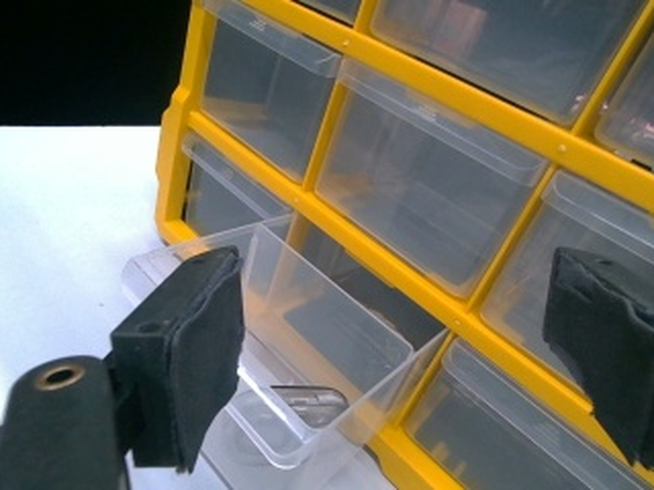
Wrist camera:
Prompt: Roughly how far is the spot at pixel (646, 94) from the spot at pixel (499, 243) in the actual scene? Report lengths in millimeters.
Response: 82 mm

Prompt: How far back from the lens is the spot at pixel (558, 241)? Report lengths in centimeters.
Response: 18.4 cm

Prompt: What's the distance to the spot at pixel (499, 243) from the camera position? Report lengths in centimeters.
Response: 20.3 cm

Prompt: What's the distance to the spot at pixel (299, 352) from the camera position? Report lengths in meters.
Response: 0.262 m

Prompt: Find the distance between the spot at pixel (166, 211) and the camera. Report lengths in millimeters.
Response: 367 mm

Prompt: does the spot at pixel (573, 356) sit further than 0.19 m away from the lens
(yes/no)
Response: no

